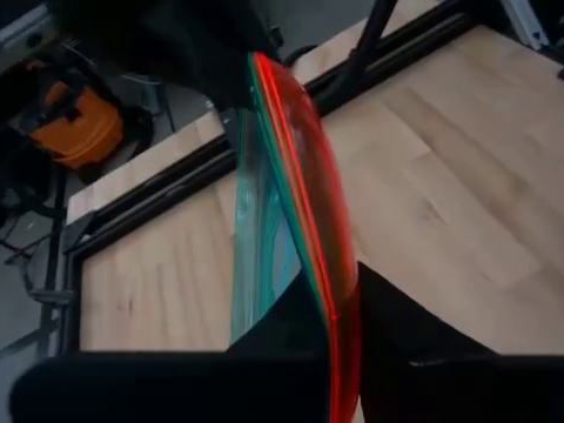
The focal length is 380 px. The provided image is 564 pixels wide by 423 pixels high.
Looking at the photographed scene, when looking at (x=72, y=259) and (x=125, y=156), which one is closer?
(x=72, y=259)

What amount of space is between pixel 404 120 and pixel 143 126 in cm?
233.6

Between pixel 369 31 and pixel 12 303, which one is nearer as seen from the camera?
pixel 369 31

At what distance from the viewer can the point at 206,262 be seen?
0.508 metres

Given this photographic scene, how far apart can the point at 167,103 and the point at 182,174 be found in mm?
2233

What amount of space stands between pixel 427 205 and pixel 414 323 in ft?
1.274

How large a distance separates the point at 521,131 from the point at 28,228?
107.37 inches

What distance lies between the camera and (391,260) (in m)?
0.403

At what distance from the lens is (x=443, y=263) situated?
37.8cm

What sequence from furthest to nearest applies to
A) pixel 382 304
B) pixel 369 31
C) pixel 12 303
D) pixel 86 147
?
pixel 86 147, pixel 12 303, pixel 369 31, pixel 382 304

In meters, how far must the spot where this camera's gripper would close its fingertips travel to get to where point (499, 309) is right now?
0.296

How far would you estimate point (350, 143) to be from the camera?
21.02 inches

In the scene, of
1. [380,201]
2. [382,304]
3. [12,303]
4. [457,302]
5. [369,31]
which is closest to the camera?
[382,304]

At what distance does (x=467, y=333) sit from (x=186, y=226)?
1.301 ft

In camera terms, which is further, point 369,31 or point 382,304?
point 369,31

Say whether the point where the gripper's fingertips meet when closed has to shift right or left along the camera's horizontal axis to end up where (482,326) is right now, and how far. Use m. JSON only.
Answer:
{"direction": "right", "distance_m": 0.164}

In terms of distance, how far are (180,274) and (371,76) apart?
0.408m

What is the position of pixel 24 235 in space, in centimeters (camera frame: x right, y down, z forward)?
(-156.6, 14.8, 240.3)

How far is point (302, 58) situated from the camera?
2.324ft

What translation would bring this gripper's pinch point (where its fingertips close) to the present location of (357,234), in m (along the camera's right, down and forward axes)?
(0.071, 0.007, 0.331)

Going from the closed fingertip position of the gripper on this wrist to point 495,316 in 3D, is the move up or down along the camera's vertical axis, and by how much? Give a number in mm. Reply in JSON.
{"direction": "down", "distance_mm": 75}

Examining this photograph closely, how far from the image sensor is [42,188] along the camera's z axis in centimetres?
254.8

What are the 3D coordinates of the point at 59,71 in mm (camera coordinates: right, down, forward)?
(-1290, -816, 2289)

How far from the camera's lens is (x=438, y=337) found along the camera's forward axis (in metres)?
0.061

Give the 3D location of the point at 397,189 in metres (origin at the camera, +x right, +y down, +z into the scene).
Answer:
(0.141, -0.026, 0.454)

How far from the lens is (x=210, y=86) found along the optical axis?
0.564 feet

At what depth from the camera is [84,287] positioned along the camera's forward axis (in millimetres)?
575
